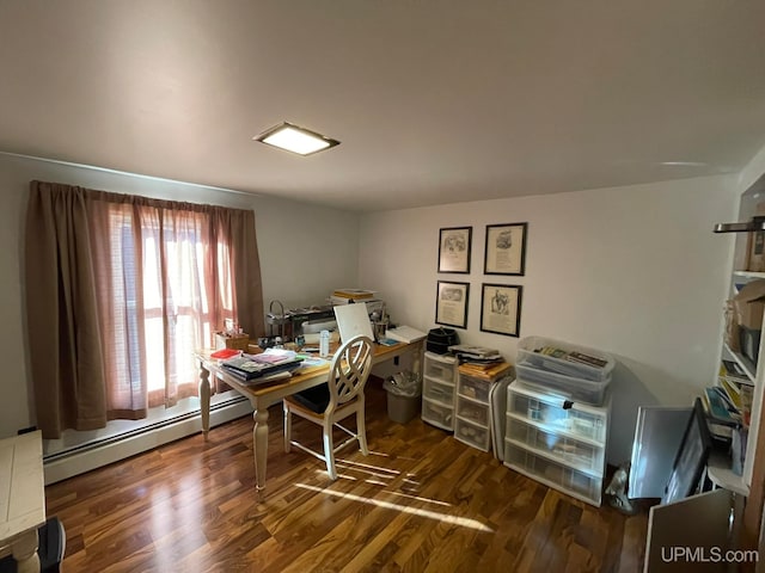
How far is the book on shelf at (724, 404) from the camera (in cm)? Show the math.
Endpoints: (706, 387), (733, 425)
Physical size ≈ 23.2 cm
Size in pixels = √((733 - 706)² + (425 - 387)²) = 47 px
Focal length ≈ 300 px
Depth = focal length × physical size / size in pixels = 300 × 23.2 / 47 = 148.1 cm
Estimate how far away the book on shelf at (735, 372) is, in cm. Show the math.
Endpoints: (718, 371), (752, 381)
Physical size ≈ 18.4 cm
Size in pixels = √((752 - 718)² + (381 - 371)²) = 35 px
Depth = focal length × physical size / size in pixels = 300 × 18.4 / 35 = 157.7 cm
